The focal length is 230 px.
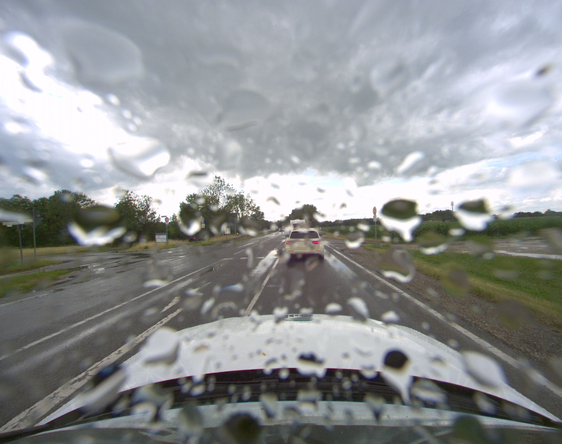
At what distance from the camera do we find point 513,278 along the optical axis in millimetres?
7799

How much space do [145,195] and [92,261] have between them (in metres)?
38.0

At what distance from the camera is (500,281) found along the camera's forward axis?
7218 mm

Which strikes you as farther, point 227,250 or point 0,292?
point 227,250

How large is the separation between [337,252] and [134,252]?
23048mm

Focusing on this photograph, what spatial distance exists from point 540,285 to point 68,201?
63.3m

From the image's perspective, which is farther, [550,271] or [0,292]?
[550,271]

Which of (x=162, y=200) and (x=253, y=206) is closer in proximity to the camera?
(x=162, y=200)

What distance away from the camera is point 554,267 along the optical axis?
887 centimetres

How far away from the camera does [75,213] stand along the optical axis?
5794 cm

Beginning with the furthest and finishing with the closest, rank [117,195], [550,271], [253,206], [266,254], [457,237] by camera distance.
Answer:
1. [253,206]
2. [117,195]
3. [457,237]
4. [266,254]
5. [550,271]

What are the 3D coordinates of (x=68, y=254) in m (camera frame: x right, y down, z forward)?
(-30.29, 4.63, 34.97)

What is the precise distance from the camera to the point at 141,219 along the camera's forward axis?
4882cm

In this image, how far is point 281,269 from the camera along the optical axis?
8746mm

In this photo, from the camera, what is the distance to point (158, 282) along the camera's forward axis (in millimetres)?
7581

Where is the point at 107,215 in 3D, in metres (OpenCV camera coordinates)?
(-37.27, -1.37, 52.24)

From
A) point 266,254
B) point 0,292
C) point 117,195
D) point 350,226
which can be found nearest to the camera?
point 0,292

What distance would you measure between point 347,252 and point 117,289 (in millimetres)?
11129

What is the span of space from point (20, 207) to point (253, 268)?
63279mm

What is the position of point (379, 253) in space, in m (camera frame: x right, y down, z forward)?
(5.58, 1.76, 12.88)

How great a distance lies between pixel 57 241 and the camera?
4735cm

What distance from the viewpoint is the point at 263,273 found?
26.4 ft

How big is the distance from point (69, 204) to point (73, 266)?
156 feet
